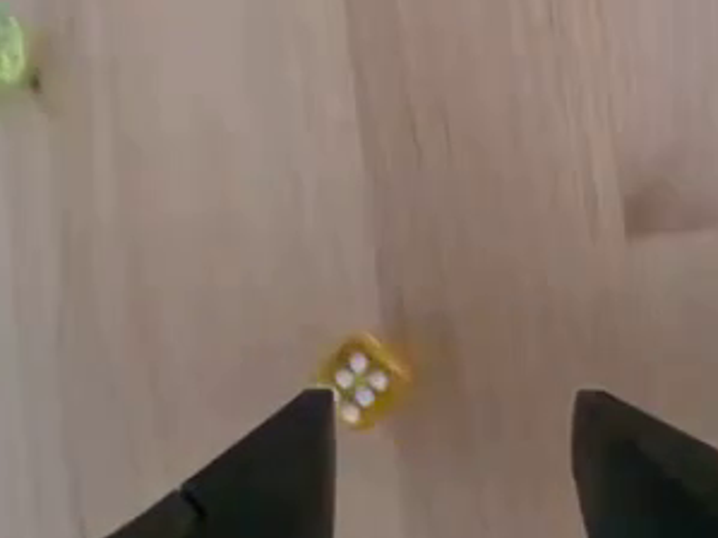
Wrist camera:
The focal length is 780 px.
measured depth of the yellow die at <363, 383>: 0.149 m
measured depth of the surface at <6, 97>: 0.162 m
viewer distance to the surface at <402, 476>: 0.150 m
range to the surface at <1, 419>: 0.165 m
straight-line distance the surface at <1, 419> to the yellow die at <363, 383>: 0.078 m
